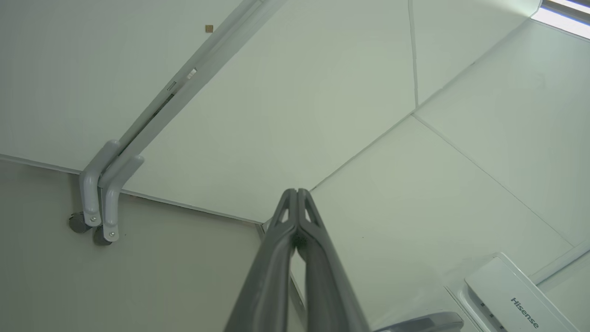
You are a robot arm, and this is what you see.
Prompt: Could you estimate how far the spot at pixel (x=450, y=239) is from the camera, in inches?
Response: about 31.1 in

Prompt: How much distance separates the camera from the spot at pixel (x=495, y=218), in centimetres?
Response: about 75.3 cm

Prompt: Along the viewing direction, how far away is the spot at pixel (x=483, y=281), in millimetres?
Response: about 385 mm

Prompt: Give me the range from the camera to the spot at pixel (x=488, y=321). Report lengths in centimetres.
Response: about 36.7 cm

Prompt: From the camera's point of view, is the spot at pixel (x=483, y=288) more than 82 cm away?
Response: no

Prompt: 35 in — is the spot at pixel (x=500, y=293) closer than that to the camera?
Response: yes

